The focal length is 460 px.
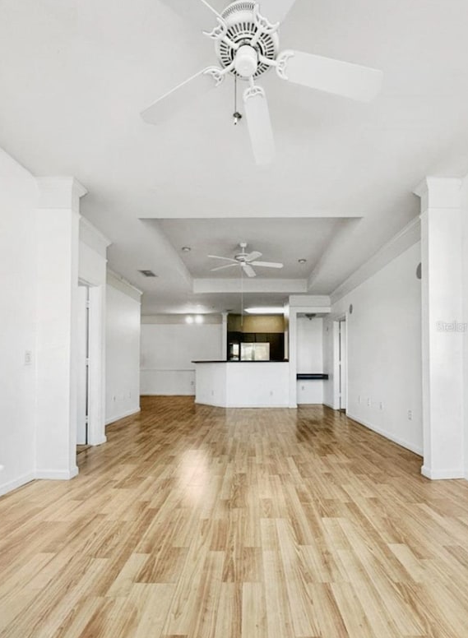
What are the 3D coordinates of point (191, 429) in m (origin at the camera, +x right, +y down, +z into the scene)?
(-0.62, 1.60, 6.62)

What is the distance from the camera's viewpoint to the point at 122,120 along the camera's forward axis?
291cm

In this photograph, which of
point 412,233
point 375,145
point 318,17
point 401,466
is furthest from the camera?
point 412,233

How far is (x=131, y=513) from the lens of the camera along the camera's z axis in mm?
2871

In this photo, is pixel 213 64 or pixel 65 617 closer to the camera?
pixel 65 617

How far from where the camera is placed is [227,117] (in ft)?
9.49

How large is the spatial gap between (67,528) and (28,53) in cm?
255

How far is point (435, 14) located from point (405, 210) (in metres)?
2.68

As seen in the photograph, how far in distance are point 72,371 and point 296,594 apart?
104 inches

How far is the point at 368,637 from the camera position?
5.15 feet

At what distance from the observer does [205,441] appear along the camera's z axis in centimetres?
557

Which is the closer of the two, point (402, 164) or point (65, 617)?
point (65, 617)

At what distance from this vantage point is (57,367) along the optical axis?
12.4 ft

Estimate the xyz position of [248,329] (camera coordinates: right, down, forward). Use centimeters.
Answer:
(43, 30, 1347)

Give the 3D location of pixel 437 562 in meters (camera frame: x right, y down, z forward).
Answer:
(0.96, 1.15, 2.17)

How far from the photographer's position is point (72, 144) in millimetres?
3250

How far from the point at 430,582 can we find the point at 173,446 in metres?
3.63

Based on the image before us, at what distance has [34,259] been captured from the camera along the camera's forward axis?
3795 mm

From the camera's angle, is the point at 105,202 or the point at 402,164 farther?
the point at 105,202

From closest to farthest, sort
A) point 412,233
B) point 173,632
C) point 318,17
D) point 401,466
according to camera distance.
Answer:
point 173,632
point 318,17
point 401,466
point 412,233

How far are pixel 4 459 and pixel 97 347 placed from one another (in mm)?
2194

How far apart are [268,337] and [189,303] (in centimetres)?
321

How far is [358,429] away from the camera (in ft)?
21.3
